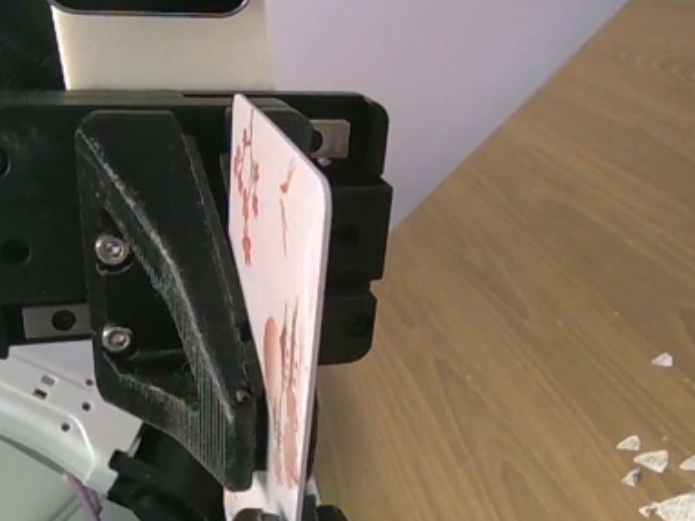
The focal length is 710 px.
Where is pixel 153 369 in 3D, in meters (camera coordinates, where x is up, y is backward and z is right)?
(-0.022, -0.141, -0.040)

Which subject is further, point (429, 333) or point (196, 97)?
point (429, 333)

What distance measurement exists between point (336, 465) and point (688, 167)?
0.322 m

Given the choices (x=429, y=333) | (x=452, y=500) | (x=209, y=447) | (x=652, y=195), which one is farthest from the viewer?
(x=429, y=333)

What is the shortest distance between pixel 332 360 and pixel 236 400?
0.296 ft

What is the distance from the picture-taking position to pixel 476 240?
607 mm

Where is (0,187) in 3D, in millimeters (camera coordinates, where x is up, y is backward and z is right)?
(15, -144, -73)

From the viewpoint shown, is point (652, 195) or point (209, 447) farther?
point (652, 195)

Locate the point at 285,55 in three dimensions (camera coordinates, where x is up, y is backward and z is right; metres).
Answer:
(0.195, -0.687, -0.060)

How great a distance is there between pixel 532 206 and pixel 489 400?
7.12 inches

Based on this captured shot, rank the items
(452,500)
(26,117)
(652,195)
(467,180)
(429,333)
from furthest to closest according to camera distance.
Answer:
(467,180) → (429,333) → (652,195) → (452,500) → (26,117)

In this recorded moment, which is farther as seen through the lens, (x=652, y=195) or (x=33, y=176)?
(x=652, y=195)

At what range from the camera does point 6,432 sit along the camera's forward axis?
1.410ft

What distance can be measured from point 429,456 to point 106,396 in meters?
0.361

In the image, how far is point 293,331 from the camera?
0.086 metres

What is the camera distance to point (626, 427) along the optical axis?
0.389 m

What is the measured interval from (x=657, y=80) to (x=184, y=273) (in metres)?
0.551

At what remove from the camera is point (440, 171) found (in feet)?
2.492

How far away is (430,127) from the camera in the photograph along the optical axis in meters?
0.741

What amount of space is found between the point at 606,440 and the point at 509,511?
0.221 ft

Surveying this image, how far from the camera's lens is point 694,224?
0.452 meters

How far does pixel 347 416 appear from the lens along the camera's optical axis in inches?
22.58

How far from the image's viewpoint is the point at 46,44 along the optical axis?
20.1 centimetres
